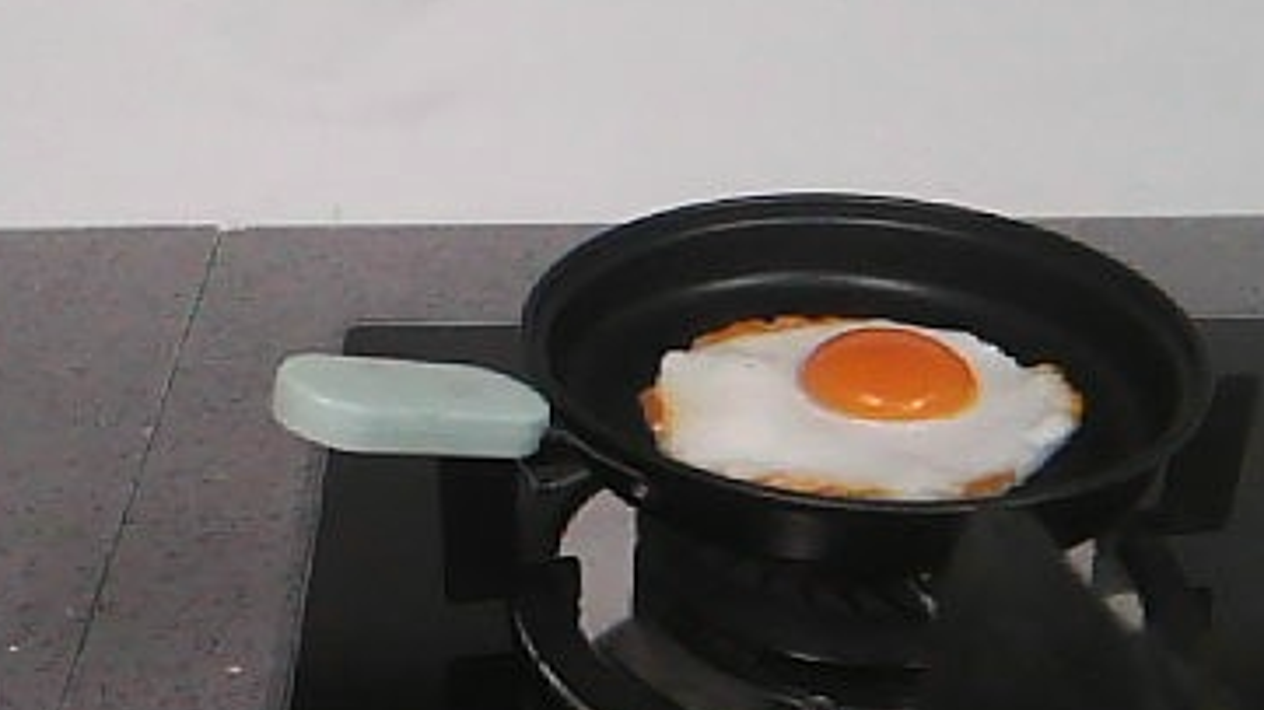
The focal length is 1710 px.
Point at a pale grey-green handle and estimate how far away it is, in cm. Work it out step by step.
Position in the image: (348, 403)
Edge pixels: (273, 398), (549, 418)
Span in pixels = sqrt((549 - 273)^2 + (418 - 398)^2) = 277 px
Actual span ≈ 6.3 cm
Distance = focal length * actual span / span in pixels = 1710 * 6.3 / 277 = 38.9 cm
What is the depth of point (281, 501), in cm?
54.5
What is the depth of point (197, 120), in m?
0.71
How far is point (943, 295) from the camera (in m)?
0.50
